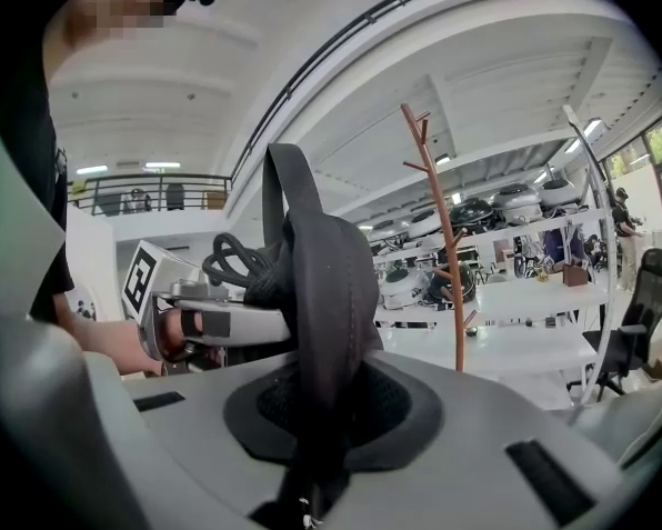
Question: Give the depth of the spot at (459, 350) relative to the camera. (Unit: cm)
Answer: The spot at (459, 350) sits about 54.9 cm away.

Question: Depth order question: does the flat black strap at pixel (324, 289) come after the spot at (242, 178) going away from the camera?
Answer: No

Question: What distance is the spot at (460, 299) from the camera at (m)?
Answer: Roughly 0.530 m from the viewpoint.

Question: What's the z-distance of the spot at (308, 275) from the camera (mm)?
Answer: Close to 82 mm.

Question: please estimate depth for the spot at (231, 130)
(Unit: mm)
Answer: It's 2504 mm away.

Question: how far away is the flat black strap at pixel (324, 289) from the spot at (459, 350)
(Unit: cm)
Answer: Approximately 78.5 cm.

